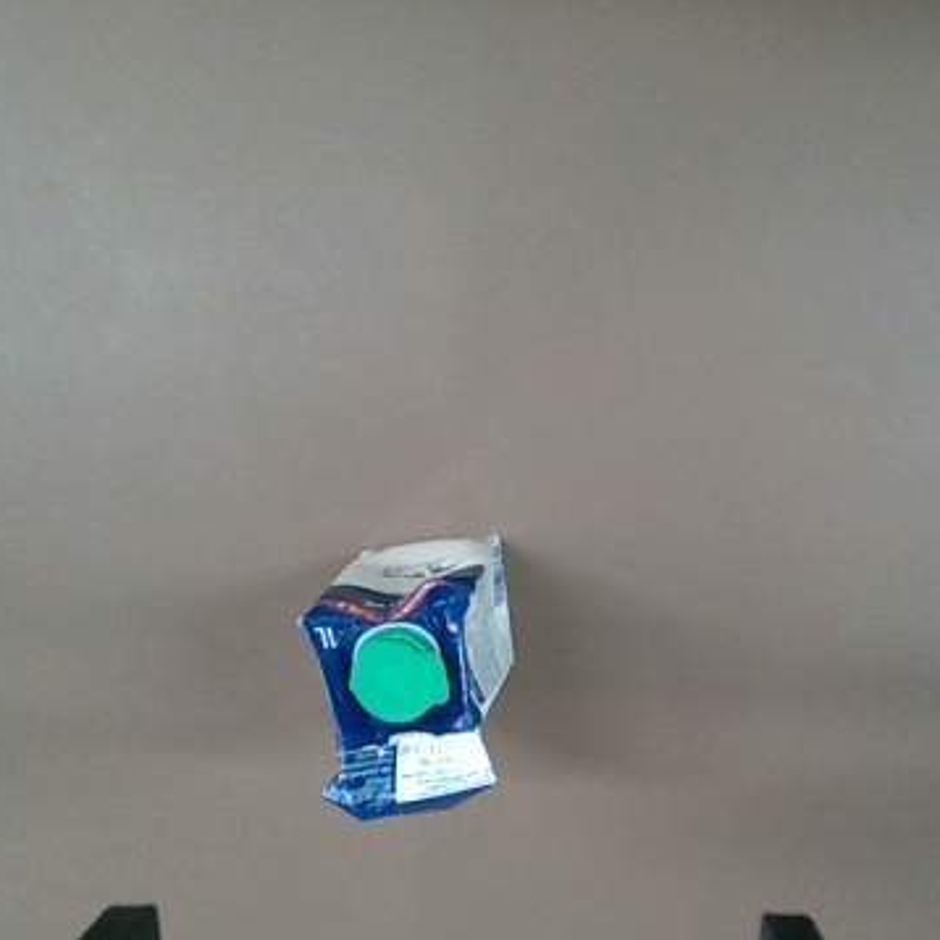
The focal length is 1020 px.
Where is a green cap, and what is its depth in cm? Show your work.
Pixel: (400, 676)
Opposite edges: (380, 626), (411, 718)
Apparent size = sqrt((411 - 380)**2 + (718 - 626)**2) = 97 px
Real size ~ 3.3 cm
Depth = focal length * real size / apparent size = 1020 * 3.3 / 97 = 34.7 cm
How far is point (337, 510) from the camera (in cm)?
54.1
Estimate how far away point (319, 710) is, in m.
0.556
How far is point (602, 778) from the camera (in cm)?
56.0
